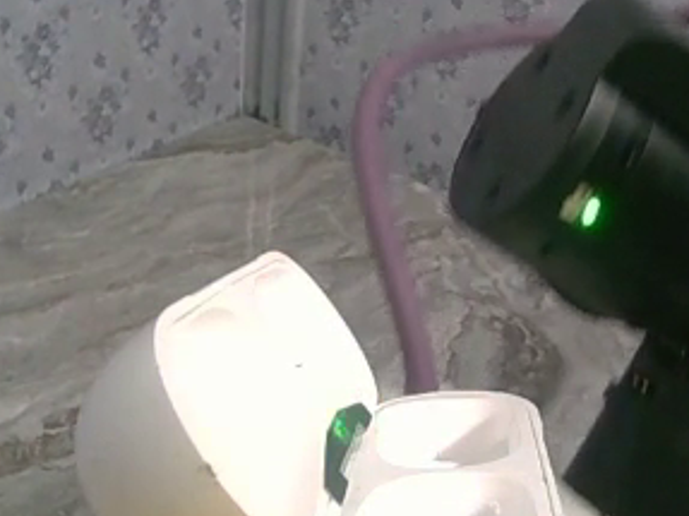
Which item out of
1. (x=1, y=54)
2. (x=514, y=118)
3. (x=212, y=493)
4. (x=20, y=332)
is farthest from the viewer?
(x=1, y=54)

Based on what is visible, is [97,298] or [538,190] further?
[97,298]

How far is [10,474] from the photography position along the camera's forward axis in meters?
0.496

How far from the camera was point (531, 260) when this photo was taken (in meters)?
0.221

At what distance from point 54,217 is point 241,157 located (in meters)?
0.181

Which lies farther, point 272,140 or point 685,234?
point 272,140

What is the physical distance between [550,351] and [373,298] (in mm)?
129

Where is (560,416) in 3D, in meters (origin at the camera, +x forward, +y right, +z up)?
(0.569, 0.133, -0.097)

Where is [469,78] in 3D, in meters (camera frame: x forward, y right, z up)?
(0.844, 0.113, 0.162)

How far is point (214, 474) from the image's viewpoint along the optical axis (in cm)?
6.3

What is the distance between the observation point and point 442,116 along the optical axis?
2.866 ft

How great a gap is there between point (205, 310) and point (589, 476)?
0.655 feet

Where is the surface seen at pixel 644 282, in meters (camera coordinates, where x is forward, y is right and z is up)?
(0.220, 0.072, -0.006)

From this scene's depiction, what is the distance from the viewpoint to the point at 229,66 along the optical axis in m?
0.927

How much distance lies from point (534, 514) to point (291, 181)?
748 mm

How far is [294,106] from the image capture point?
0.968 meters

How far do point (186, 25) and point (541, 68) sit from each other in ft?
2.184

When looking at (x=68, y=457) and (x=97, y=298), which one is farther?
(x=97, y=298)

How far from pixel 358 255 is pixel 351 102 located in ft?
0.862

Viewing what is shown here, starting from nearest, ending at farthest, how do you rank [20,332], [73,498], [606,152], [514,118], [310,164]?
[606,152]
[514,118]
[73,498]
[20,332]
[310,164]

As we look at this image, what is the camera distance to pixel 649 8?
215 mm

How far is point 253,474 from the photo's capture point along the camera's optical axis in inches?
2.68

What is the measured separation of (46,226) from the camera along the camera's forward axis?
0.713m
